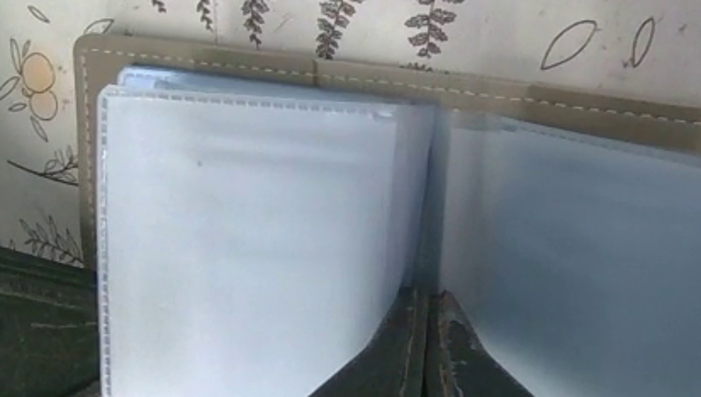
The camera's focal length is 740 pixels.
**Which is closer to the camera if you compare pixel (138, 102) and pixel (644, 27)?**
pixel (644, 27)

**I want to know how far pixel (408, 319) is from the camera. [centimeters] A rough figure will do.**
12 centimeters

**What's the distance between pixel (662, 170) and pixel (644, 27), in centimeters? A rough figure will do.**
3 centimeters

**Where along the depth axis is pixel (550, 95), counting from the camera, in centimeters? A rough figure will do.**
14 centimeters

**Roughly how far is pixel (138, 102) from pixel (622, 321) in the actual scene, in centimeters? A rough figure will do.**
10 centimeters

